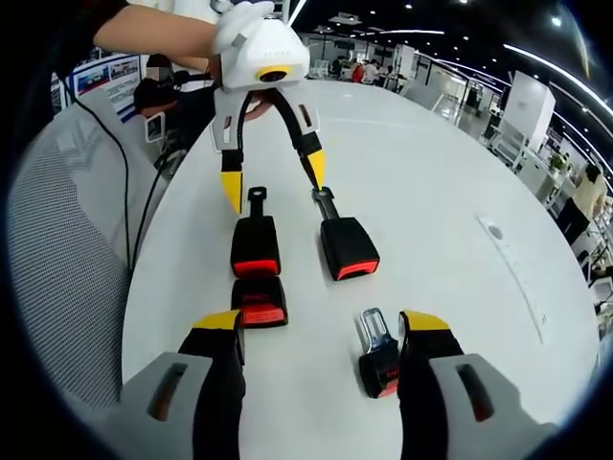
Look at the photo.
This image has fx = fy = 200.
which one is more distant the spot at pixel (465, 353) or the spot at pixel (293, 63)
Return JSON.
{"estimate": "spot at pixel (465, 353)"}
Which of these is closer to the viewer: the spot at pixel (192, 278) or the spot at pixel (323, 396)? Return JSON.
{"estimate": "spot at pixel (323, 396)"}
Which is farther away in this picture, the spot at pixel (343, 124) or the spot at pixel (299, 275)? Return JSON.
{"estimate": "spot at pixel (343, 124)"}
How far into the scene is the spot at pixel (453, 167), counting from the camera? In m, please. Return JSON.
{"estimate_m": 0.450}
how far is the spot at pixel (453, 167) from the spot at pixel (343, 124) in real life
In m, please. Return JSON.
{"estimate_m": 0.347}
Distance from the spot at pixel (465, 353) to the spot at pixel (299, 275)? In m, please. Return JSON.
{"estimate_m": 0.226}
